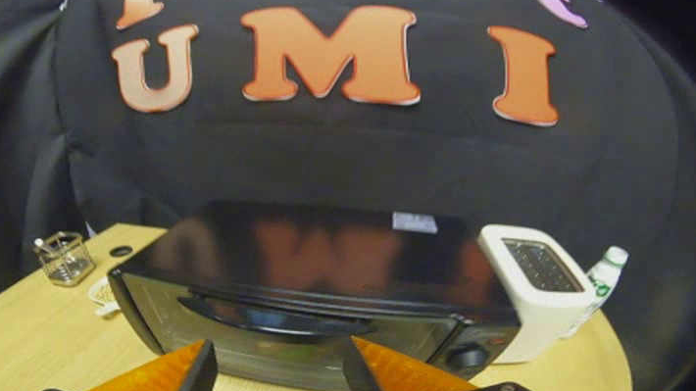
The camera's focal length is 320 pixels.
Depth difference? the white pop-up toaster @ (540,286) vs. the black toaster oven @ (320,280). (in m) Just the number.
0.062
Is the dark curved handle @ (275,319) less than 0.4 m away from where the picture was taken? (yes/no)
yes
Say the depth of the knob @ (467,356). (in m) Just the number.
0.219
